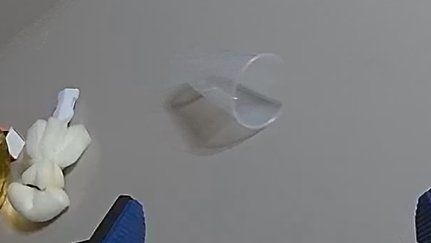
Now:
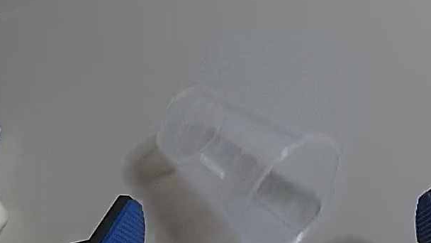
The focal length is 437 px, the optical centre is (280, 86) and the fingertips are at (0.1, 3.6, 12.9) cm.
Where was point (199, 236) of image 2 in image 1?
[215, 128]
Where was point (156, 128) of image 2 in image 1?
[181, 80]
